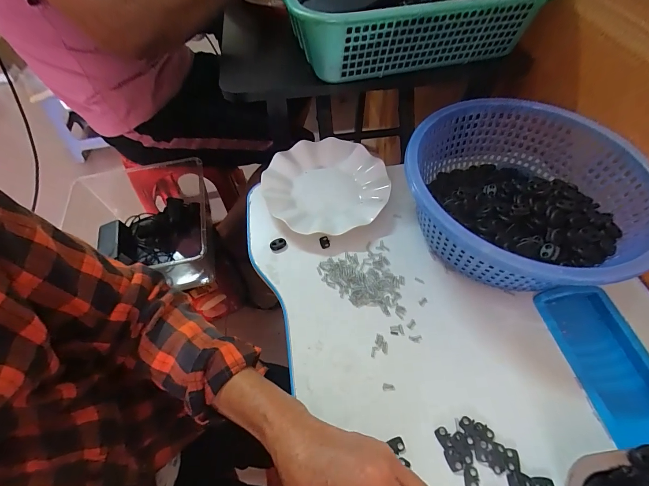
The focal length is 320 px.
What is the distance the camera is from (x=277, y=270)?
1.339ft

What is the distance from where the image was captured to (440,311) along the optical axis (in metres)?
0.37

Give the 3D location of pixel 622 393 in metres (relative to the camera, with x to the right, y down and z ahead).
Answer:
(0.319, 0.161, 0.341)

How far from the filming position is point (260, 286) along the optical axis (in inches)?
39.61

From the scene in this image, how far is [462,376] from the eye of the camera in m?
0.33

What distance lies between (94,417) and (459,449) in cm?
33.6

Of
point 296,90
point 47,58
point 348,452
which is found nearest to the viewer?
point 348,452

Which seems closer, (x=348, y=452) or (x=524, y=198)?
(x=348, y=452)

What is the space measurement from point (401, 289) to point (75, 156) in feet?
5.43

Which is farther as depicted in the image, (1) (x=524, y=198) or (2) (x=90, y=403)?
(1) (x=524, y=198)

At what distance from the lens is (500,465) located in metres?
0.29

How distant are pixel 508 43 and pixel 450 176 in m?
0.24

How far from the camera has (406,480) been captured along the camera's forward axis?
23.9 centimetres

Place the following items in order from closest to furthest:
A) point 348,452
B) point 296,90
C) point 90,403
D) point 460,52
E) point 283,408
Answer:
point 348,452
point 283,408
point 90,403
point 296,90
point 460,52

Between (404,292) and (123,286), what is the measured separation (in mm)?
303

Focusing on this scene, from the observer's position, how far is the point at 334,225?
44.0 centimetres

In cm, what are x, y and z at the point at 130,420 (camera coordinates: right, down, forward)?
(-20.6, 18.8, 33.8)

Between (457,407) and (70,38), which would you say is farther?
(70,38)

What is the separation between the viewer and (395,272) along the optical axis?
15.90 inches

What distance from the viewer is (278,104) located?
1.611ft

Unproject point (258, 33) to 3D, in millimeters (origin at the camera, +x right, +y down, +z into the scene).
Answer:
(-106, -338, 512)

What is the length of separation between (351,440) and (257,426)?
76mm

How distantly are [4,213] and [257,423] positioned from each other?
0.774 feet
